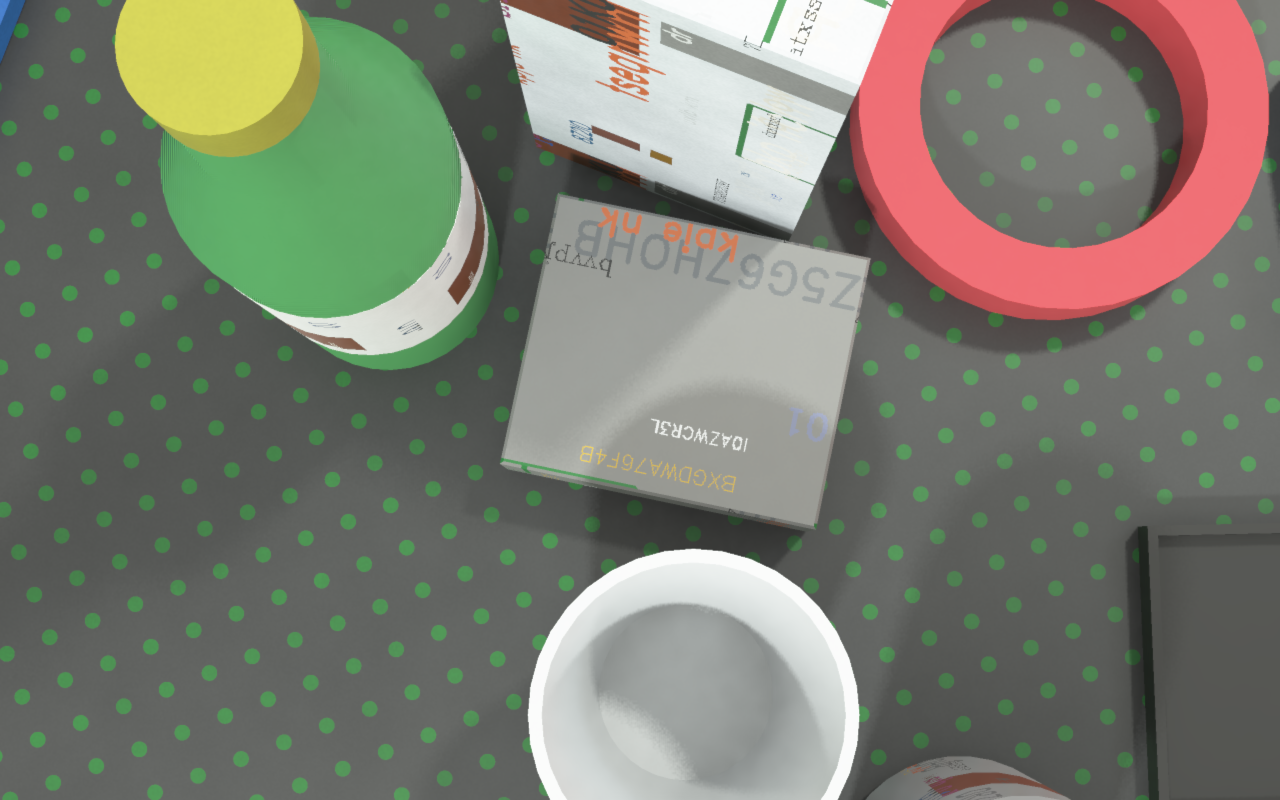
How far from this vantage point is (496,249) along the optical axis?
0.54 metres

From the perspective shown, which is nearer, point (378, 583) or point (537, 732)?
point (537, 732)

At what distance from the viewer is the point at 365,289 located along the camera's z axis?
16.17 inches

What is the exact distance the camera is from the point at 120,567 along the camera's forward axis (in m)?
0.54

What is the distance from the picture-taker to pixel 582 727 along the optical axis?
1.658 ft

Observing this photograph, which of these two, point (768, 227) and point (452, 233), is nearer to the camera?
point (452, 233)

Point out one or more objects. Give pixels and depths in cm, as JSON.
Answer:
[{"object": "bottle", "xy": [314, 174], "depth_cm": 36.5}, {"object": "box", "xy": [685, 363], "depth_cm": 51.8}]

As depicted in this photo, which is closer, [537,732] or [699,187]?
[537,732]

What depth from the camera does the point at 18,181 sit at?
21.76 inches

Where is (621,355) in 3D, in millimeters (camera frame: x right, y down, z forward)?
(-5, -11, 518)

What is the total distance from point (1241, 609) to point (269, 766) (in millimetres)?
264

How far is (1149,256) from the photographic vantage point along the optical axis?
0.53 meters

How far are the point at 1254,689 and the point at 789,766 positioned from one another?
13.6 cm

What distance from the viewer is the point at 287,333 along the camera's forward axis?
0.55m

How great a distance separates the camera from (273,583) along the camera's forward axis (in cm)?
54.4

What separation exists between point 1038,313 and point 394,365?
173 millimetres

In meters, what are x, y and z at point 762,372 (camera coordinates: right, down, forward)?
(0.031, -0.007, 0.517)

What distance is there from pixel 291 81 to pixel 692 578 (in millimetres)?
202
